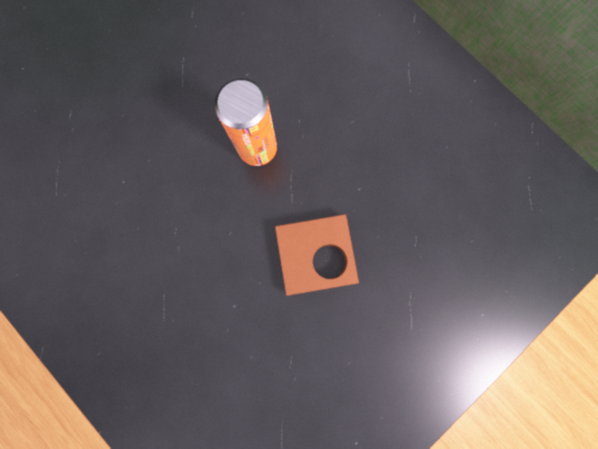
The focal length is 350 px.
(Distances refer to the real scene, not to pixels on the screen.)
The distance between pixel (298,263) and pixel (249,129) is 6.9 inches.
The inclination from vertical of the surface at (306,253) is 90 deg.
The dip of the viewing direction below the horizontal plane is 83 deg.
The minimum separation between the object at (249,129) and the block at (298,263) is 3.5 inches.
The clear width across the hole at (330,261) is 1.7 inches.
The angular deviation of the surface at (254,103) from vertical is 90 deg.
